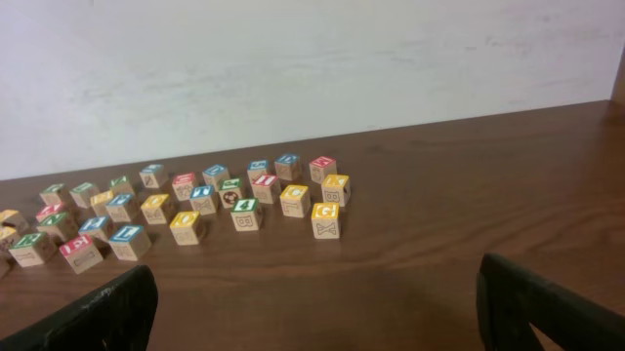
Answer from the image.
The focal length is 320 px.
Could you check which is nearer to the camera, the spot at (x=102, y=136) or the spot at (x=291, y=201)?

The spot at (x=291, y=201)

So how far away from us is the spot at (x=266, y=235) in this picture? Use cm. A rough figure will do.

39 centimetres

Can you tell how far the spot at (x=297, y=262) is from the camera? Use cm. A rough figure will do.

34 centimetres

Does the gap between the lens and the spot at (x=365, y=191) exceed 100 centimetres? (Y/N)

N

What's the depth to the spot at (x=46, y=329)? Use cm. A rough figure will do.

6 centimetres

